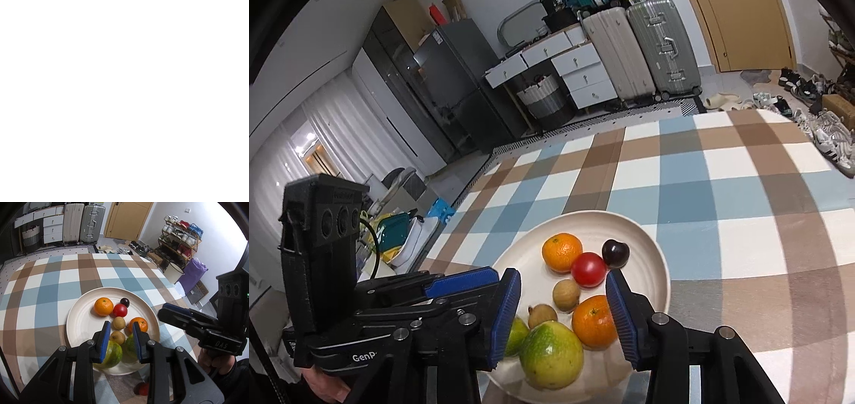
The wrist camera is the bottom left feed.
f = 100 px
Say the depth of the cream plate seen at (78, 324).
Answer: About 0.174 meters.
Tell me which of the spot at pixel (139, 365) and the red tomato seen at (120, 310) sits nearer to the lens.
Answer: The spot at pixel (139, 365).
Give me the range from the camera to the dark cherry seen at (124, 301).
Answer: Maybe 0.225 meters.
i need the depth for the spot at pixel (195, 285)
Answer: The camera is 1.131 meters from the spot at pixel (195, 285).
